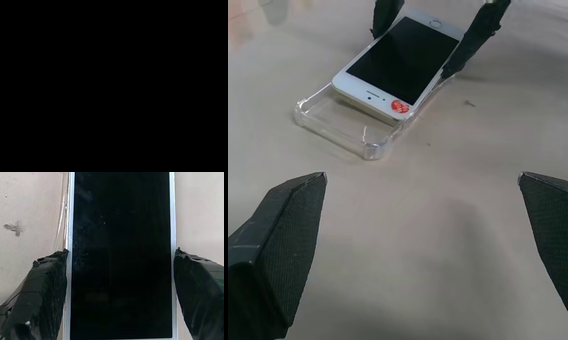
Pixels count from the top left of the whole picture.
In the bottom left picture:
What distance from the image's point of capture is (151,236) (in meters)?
0.099

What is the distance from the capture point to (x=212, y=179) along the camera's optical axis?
11.7cm

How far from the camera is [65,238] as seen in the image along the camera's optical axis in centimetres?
9.4

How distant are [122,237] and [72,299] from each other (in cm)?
3.7

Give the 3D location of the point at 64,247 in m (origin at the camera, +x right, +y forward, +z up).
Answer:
(-0.022, 0.095, 0.004)

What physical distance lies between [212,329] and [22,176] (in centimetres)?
10.6

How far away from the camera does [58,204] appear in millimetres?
102

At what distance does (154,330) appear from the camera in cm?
9.8

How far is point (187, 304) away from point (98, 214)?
55 millimetres

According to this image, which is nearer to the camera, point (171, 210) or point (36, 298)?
point (36, 298)

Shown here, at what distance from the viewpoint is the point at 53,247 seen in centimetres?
10.4

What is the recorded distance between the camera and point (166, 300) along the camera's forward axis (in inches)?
3.88

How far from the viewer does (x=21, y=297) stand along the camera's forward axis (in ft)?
0.198

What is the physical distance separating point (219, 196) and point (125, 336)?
3.67 inches

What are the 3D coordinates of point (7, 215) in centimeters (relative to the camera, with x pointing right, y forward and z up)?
(-5.2, 9.8, 2.0)

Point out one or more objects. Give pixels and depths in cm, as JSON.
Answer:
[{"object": "white smartphone", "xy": [122, 254], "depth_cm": 9.6}]

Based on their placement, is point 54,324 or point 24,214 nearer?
point 54,324
